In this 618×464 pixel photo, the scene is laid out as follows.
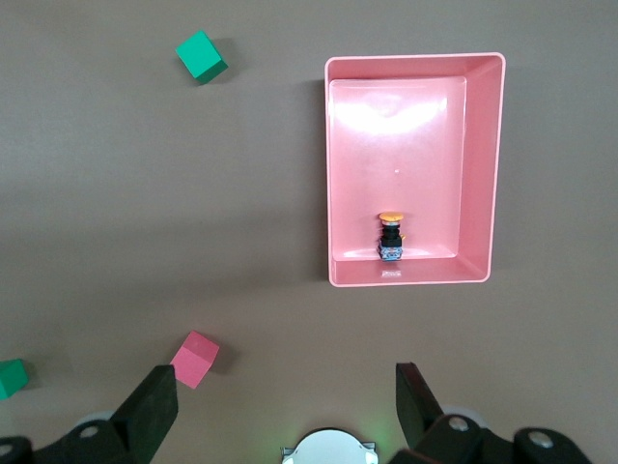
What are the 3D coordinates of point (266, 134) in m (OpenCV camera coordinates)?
(-0.073, -0.162, 0.614)

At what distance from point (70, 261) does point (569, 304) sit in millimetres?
910

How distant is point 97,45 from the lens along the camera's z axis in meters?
0.583

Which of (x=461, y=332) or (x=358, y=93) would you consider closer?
(x=358, y=93)

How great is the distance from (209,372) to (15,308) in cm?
37.6

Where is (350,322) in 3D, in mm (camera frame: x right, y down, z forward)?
(71, 164, 692)

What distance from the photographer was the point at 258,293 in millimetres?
679

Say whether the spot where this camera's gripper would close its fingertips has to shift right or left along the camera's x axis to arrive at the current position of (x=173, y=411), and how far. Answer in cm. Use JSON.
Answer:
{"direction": "left", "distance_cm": 4.3}

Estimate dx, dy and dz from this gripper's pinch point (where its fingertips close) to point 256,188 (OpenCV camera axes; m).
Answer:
(-0.082, -0.137, 0.470)

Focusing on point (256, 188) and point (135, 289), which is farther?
point (135, 289)

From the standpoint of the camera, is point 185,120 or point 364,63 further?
point 185,120

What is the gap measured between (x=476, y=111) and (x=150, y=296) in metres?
0.637

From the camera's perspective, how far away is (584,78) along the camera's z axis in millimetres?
590

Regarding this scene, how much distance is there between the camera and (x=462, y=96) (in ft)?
1.959

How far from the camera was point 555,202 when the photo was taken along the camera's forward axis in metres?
0.637

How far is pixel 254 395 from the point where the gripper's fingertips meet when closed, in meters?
0.630

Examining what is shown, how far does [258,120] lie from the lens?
1.996ft

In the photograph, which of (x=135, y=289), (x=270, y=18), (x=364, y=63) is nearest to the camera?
(x=364, y=63)

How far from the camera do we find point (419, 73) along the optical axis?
0.569 m

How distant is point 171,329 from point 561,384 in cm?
75.8

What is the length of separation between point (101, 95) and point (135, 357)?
0.474 meters

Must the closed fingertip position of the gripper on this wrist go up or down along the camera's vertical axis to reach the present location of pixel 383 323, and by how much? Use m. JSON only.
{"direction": "down", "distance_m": 0.107}

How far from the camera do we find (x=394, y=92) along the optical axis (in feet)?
1.956

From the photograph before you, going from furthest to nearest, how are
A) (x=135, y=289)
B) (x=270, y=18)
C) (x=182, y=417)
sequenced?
(x=182, y=417) > (x=135, y=289) > (x=270, y=18)

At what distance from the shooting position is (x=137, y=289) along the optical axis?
679 millimetres

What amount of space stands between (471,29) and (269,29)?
12.34 inches

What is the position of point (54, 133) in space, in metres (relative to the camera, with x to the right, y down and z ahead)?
(-0.426, -0.165, 0.614)
